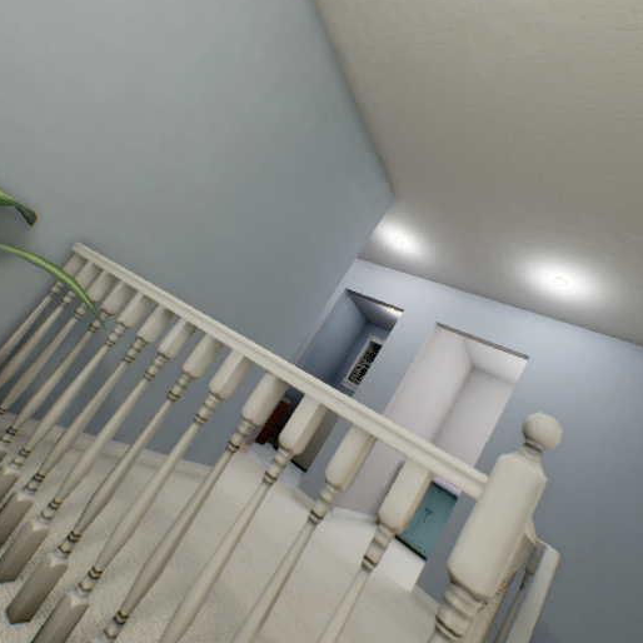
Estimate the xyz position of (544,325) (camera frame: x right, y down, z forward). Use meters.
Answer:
(1.95, 0.04, 3.43)

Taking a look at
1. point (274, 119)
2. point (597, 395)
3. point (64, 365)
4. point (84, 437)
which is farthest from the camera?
point (597, 395)

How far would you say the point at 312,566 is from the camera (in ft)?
7.62

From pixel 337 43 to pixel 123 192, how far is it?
57.2 inches

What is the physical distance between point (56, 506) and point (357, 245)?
2466 millimetres

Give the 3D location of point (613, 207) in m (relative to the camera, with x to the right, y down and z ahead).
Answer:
(1.58, -0.62, 2.10)

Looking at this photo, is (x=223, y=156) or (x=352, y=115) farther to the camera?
(x=352, y=115)

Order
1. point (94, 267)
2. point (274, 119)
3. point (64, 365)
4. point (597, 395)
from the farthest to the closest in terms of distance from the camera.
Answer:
point (597, 395), point (274, 119), point (94, 267), point (64, 365)

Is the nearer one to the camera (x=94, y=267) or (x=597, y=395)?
(x=94, y=267)

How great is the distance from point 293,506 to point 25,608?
2.61 meters

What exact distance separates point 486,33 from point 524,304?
2.34 meters

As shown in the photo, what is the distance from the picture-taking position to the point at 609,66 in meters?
1.56

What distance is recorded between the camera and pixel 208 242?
212 cm

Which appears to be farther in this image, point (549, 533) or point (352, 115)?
point (549, 533)

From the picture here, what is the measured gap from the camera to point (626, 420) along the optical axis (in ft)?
9.37

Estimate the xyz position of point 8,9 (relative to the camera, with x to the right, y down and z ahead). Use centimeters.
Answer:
(-99, -99, 131)

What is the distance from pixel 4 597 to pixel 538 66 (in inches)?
101

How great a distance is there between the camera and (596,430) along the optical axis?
291 centimetres

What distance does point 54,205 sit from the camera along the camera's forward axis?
62.1 inches

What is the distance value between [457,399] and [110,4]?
5.48 meters

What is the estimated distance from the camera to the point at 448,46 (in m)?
1.88

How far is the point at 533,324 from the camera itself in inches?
137

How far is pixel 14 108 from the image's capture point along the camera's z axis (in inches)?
55.2
